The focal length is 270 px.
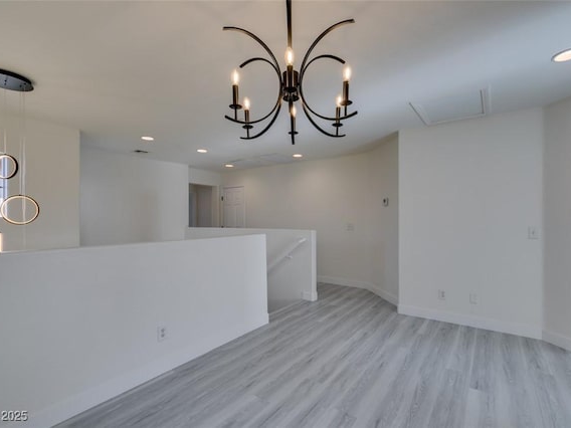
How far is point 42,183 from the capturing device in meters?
3.49

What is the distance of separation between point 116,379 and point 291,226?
14.8ft

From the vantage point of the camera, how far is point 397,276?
4014 millimetres

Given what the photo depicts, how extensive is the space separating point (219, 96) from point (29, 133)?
2483 mm

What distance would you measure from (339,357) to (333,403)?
668mm

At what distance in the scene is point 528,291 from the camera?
303 centimetres

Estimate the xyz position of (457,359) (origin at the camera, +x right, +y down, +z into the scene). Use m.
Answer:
(1.63, 1.37, 2.55)

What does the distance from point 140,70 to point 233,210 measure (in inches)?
200

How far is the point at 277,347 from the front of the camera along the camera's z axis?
2819 mm

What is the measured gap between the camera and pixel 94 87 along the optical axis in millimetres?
2581

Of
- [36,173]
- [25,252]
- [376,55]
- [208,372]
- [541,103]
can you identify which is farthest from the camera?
[36,173]

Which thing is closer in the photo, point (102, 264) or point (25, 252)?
point (25, 252)

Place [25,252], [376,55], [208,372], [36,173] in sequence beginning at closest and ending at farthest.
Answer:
[25,252] → [376,55] → [208,372] → [36,173]

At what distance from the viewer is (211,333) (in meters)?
2.78

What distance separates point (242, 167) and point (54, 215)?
12.5 feet

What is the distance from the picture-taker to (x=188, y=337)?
2.57 m

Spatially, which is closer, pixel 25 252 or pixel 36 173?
pixel 25 252

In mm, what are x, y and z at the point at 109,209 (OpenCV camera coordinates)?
(-3190, -81, 5078)

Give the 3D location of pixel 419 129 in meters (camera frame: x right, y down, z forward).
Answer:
(1.82, -1.14, 3.66)

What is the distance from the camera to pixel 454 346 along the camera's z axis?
2815 mm

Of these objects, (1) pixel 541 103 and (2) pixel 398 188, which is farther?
(2) pixel 398 188

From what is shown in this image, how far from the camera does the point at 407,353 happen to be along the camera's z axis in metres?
2.68

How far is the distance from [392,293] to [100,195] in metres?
5.23
